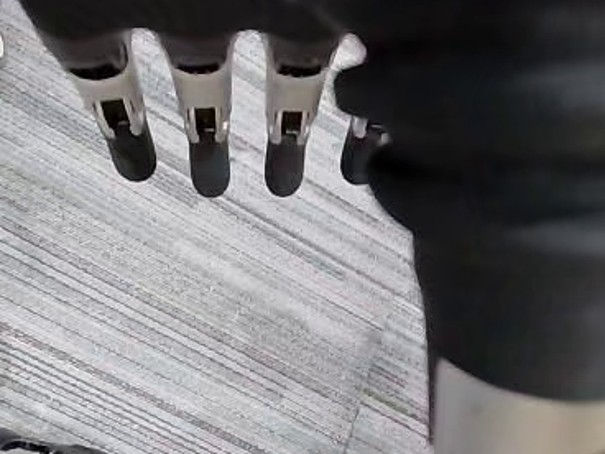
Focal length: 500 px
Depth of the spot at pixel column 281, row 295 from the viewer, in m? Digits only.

0.699

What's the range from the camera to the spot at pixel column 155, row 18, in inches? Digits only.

3.3

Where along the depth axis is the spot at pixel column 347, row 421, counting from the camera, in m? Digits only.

0.645

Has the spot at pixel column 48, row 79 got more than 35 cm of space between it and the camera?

yes

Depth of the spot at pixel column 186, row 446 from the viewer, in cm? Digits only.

55.7

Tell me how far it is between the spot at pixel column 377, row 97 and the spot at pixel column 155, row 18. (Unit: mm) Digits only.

46

